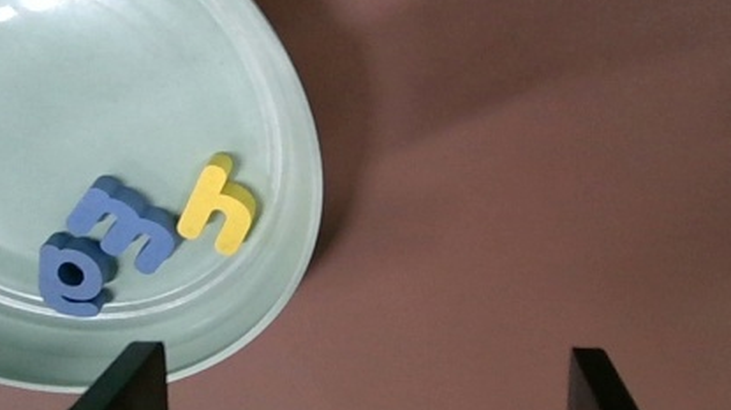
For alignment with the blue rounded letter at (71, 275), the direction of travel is left.
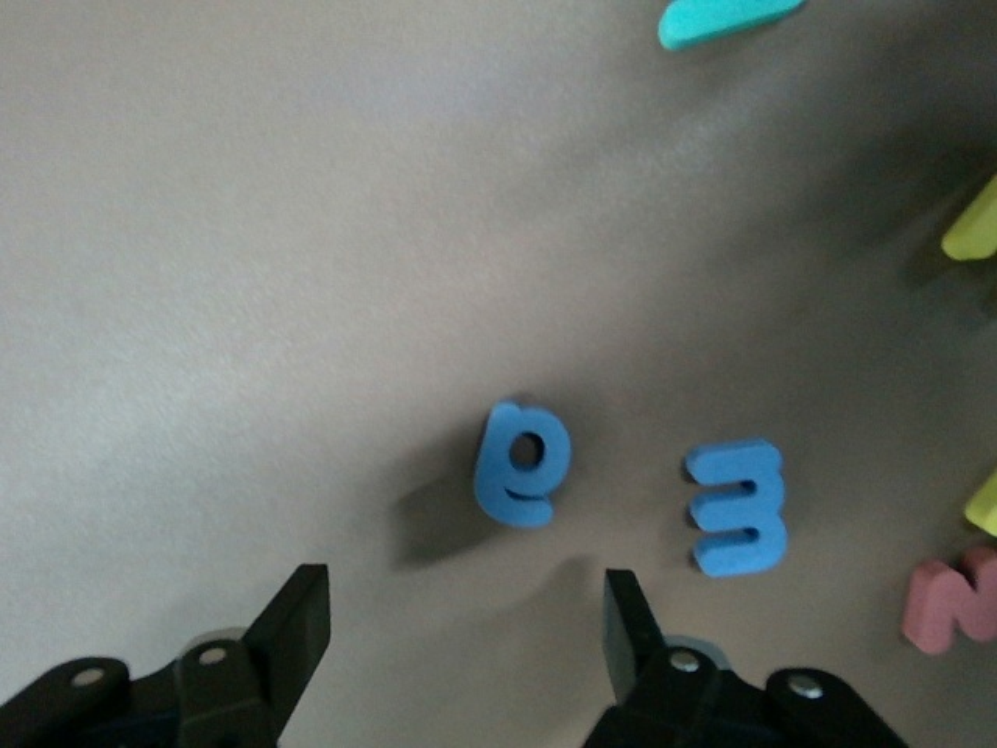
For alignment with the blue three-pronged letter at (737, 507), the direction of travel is right.
